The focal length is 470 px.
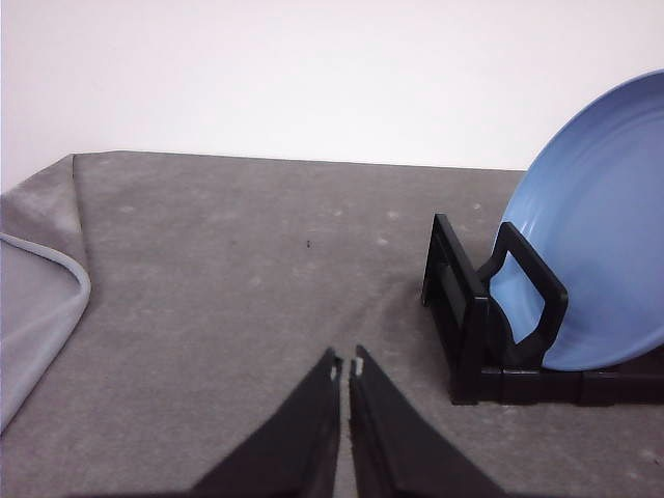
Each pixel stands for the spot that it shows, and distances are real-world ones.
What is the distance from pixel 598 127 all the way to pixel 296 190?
0.380m

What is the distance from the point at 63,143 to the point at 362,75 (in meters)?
0.465

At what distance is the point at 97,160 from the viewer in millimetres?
708

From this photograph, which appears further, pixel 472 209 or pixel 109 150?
pixel 109 150

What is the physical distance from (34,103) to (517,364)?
74.9 centimetres

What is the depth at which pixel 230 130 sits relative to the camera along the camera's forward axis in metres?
0.710

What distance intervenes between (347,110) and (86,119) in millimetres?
388

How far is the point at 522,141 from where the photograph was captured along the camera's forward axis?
0.716 meters

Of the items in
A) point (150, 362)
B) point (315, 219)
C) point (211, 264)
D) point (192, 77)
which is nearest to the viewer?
point (150, 362)

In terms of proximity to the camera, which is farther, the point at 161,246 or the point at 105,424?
the point at 161,246

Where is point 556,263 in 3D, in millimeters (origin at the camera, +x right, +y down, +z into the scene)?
(162, 11, 363)

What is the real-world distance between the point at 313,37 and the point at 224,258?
0.367 metres

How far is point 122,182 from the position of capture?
63.2cm

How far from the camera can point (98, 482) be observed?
0.244 meters

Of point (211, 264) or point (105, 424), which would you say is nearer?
point (105, 424)

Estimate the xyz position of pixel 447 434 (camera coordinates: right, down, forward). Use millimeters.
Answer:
(61, 112, 285)

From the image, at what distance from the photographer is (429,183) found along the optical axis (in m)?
0.685

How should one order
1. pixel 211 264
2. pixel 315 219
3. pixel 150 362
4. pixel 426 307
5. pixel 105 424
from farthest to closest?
pixel 315 219 → pixel 211 264 → pixel 426 307 → pixel 150 362 → pixel 105 424

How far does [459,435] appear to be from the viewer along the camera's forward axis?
28.4 cm

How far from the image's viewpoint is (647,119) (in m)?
0.323

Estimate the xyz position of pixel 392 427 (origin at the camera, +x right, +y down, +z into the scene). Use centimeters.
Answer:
(0.8, 3.2, 8.4)

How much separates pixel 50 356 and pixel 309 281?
0.666 ft

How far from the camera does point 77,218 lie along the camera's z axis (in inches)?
20.46
